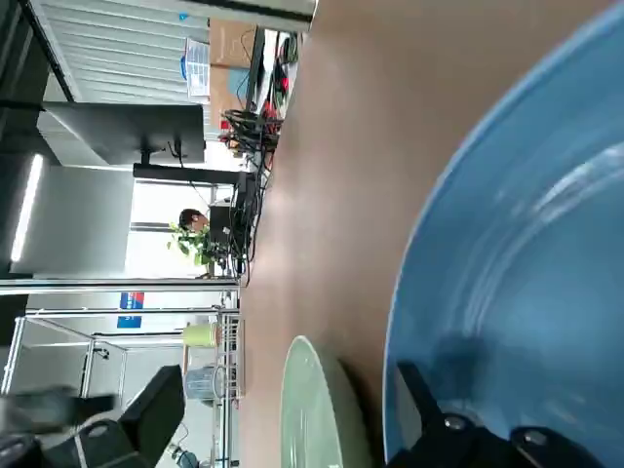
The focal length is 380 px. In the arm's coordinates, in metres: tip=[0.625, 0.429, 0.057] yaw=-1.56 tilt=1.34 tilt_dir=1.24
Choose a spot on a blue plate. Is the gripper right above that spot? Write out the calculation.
Blue plate: at (508, 316)
Spot straight below the gripper: (426, 362)
Gap right in the image ≈ 0.057 m
Gap up in the image ≈ 0.020 m
Image right, in the arm's axes = (cos(yaw), sin(yaw)) = (cos(-1.56), sin(-1.56)) = (0.011, -1.000)
Image up, in the arm's axes = (-sin(yaw), cos(yaw)) = (1.000, 0.011)
Move = gap right · image right + gap up · image up = 0.057 · (0.011, -1.000) + 0.020 · (1.000, 0.011) = (0.021, -0.057) m
New position = tip + move = (0.625, 0.429) + (0.021, -0.057) = (0.646, 0.372) m
Distance to move = √(0.021² + (-0.057)²) = 0.061 m
Lined up (within 0.02 m)? 0.061 ≥ 0.02, so no
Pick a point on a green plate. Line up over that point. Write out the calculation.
Green plate: at (324, 434)
Spot straight below the gripper: (426, 362)
Gap right in the image ≈ -0.159 m
Gap up in the image ≈ -0.073 m
Image right, in the arm's axes = (cos(yaw), sin(yaw)) = (cos(-1.56), sin(-1.56)) = (0.011, -1.000)
Image up, in the arm's axes = (-sin(yaw), cos(yaw)) = (1.000, 0.011)
Move = gap right · image right + gap up · image up = -0.159 · (0.011, -1.000) + (-0.073) · (1.000, 0.011) = (-0.075, 0.158) m
New position = tip + move = (0.625, 0.429) + (-0.075, 0.158) = (0.550, 0.587) m
Distance to move = √((-0.075)² + 0.158²) = 0.175 m
Lined up to begin with (within 0.02 m)? 0.175 ≥ 0.02, so no
